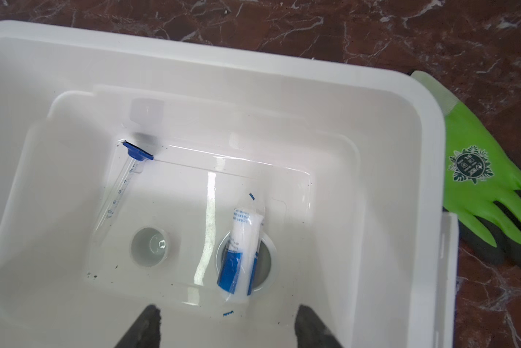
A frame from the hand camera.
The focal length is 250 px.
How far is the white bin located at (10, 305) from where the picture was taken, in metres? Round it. The z-distance from the camera to the white bin located at (10, 305) is 0.22 metres.
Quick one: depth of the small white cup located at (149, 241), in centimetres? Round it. The camera is separated from the small white cup located at (149, 241) by 28 centimetres.
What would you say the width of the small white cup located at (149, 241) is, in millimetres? A grasp on the small white cup located at (149, 241) requires a jaw opening of about 43 millimetres.
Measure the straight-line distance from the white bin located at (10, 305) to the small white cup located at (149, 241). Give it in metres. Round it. A straight line from the white bin located at (10, 305) to the small white cup located at (149, 241) would be 0.13 metres long.
